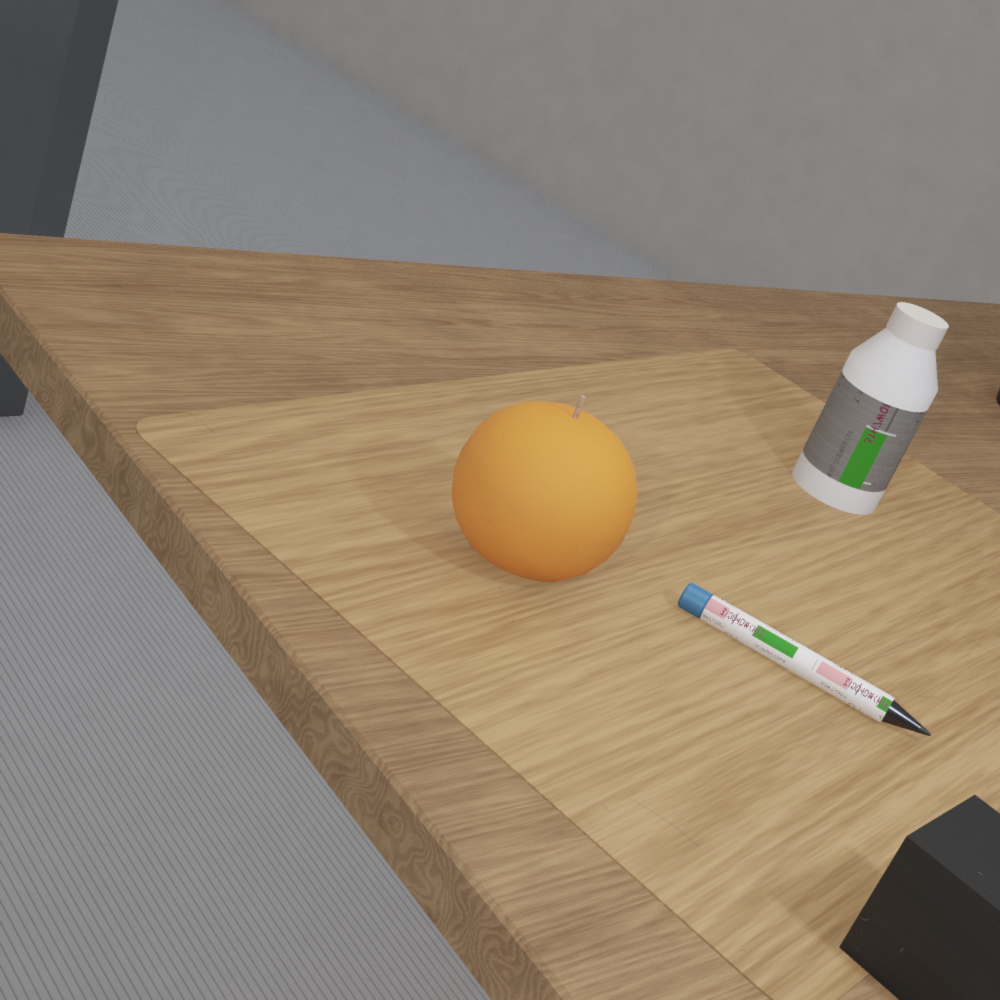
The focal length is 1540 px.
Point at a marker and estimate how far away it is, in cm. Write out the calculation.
Pixel: (796, 658)
Edges: (682, 593), (930, 734)
Span in pixels = sqrt((930 - 682)**2 + (734 - 593)**2) = 285 px
Physical span ~ 12.2 cm
Distance = focal length * physical span / span in pixels = 1540 * 12.2 / 285 = 65.9 cm
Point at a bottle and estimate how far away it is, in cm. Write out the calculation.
Pixel: (873, 412)
Edges: (827, 504), (925, 309)
Span in pixels = sqrt((925 - 827)**2 + (504 - 309)**2) = 218 px
Physical span ~ 11.8 cm
Distance = focal length * physical span / span in pixels = 1540 * 11.8 / 218 = 83.4 cm
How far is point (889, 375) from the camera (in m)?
0.826
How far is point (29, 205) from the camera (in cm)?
186.9
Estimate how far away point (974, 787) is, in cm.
64.7
